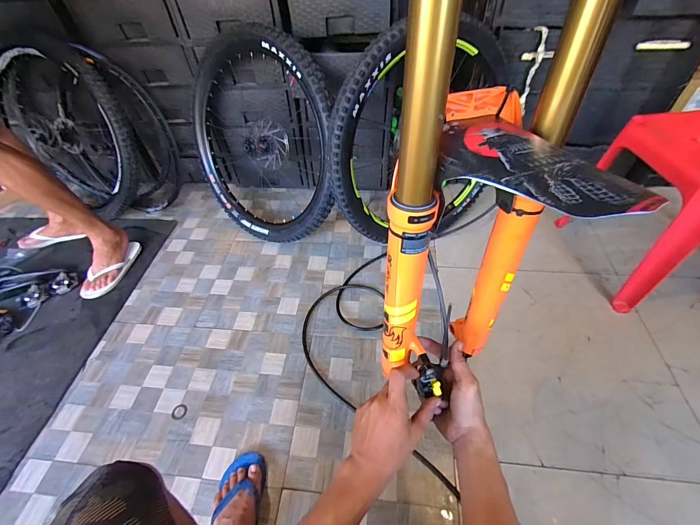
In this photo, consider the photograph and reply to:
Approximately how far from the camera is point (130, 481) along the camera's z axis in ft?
1.176

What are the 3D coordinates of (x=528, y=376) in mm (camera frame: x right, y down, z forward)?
(487, 311, 882)

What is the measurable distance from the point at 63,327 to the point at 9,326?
0.173m

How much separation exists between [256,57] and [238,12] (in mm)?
126

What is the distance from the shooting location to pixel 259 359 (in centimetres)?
97.4

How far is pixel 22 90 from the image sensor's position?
1222 millimetres

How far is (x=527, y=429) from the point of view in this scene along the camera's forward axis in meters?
0.809

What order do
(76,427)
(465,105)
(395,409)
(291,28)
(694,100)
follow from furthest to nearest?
(694,100) > (291,28) > (76,427) > (395,409) > (465,105)

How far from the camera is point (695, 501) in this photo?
2.319ft

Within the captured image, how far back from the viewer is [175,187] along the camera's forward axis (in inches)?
56.91

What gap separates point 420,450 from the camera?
78.4 centimetres

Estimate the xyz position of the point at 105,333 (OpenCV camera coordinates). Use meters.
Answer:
(-0.789, 0.231, 1.047)

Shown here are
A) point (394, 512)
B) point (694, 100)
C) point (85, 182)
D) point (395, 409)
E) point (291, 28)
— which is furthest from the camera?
point (85, 182)

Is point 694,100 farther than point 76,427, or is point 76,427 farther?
point 694,100

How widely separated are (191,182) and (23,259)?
2.261ft

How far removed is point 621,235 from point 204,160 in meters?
1.609

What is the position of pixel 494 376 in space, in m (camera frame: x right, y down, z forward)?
(0.393, 0.311, 0.882)

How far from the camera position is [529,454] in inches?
30.50

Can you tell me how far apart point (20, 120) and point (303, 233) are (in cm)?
128.6

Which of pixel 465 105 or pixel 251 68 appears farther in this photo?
pixel 251 68

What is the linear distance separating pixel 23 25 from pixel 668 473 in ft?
7.190

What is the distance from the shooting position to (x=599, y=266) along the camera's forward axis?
1.172m

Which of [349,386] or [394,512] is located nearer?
[394,512]
